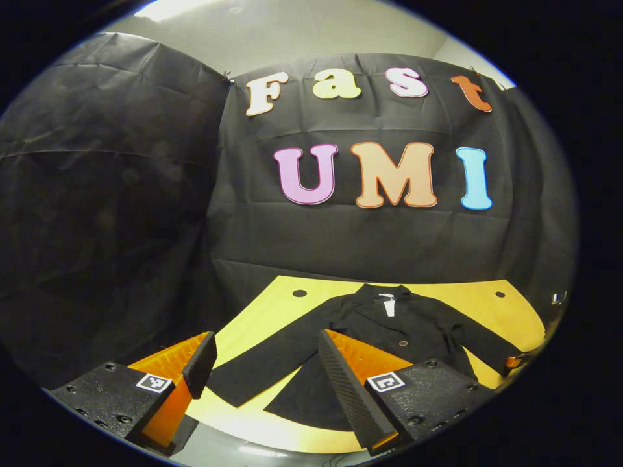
Query: How far into the scene is point (254, 272), counting from the camera?
Result: 988 mm from the camera.
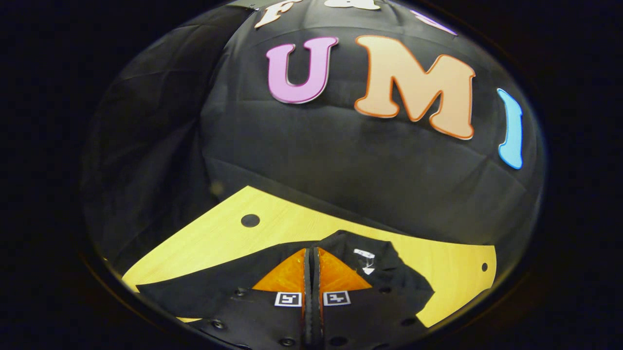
Query: How far into the scene is point (231, 141), counting from the camera?
Result: 648 mm from the camera.
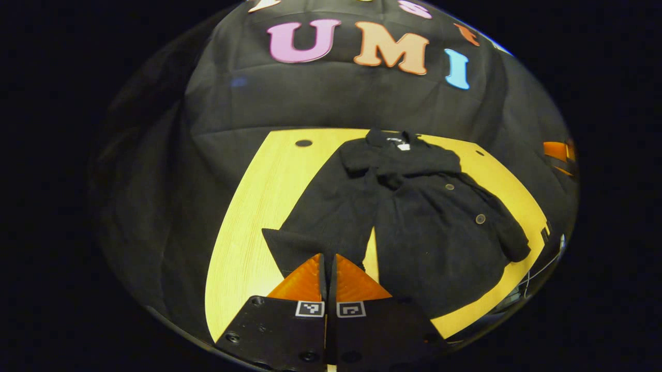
Query: How far into the scene is point (400, 232), counting from the camera?
Result: 227 mm from the camera.
